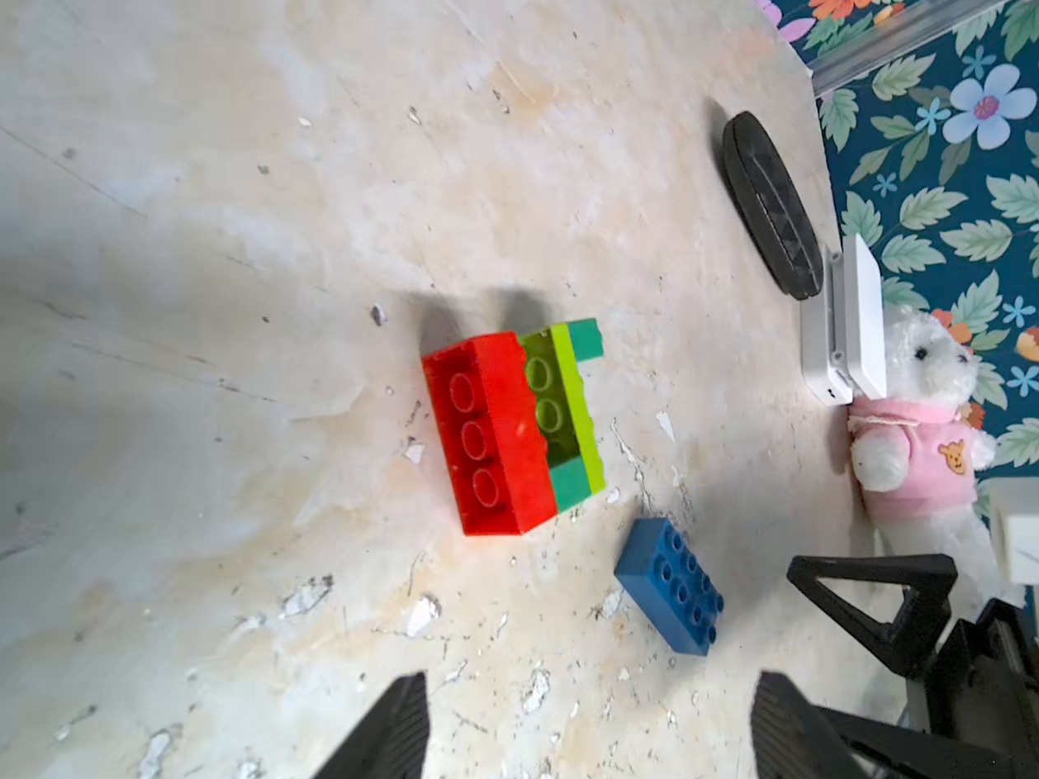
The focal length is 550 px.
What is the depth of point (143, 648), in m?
0.131
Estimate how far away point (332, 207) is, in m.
0.187
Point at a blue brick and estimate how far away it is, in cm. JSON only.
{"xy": [662, 575], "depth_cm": 25.0}
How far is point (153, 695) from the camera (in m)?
0.131
